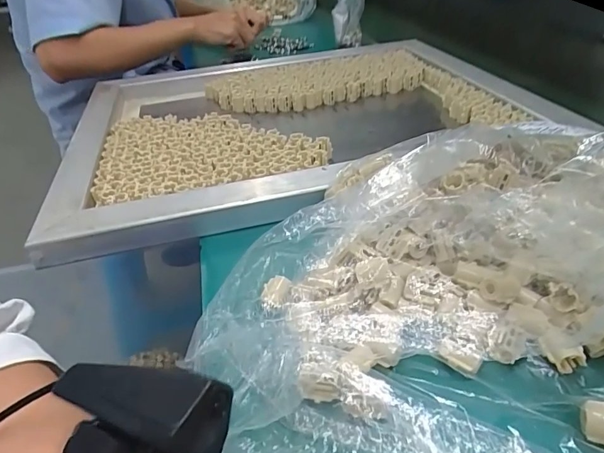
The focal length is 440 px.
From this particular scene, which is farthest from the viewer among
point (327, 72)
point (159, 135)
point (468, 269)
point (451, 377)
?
point (327, 72)

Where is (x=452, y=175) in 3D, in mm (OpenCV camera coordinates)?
(103, -35, 302)

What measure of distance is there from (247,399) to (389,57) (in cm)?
56.2

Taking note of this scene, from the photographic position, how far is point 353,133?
1.925ft

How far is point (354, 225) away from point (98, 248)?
0.202m

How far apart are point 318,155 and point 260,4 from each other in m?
0.762

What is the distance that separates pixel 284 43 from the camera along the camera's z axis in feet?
2.758

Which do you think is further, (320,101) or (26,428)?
(320,101)

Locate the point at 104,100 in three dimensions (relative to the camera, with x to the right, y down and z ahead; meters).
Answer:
(-0.273, -0.175, 0.607)

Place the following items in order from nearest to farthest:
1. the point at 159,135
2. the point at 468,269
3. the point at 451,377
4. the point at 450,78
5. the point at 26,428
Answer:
the point at 26,428
the point at 451,377
the point at 468,269
the point at 159,135
the point at 450,78

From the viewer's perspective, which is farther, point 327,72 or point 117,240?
point 327,72

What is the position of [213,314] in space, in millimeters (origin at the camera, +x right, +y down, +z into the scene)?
(-57, 57, 282)

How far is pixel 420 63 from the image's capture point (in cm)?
62.1

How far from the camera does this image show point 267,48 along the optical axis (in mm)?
833

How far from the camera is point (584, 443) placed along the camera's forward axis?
0.678 feet

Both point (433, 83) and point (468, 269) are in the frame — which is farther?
point (433, 83)

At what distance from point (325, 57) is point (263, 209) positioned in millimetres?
400

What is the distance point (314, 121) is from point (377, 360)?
387 mm

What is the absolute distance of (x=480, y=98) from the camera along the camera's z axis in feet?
1.655

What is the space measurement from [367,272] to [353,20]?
2.016 feet

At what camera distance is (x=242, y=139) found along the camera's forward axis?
0.462 metres

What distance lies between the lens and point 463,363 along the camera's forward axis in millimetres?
234

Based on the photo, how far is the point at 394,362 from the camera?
24.1cm
